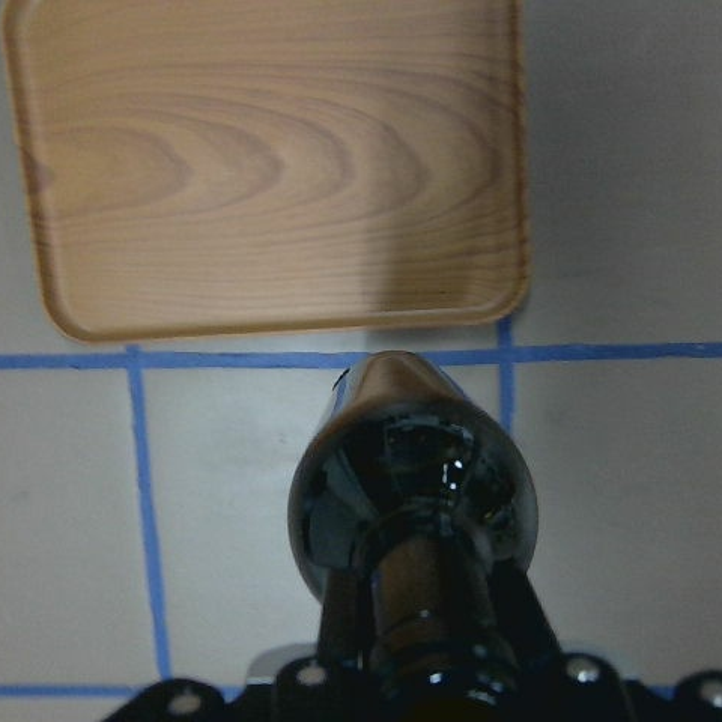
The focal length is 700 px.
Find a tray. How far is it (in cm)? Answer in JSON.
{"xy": [248, 166], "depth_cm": 43.5}
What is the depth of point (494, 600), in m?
0.145
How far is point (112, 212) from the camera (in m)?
0.443
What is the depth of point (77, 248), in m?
0.448
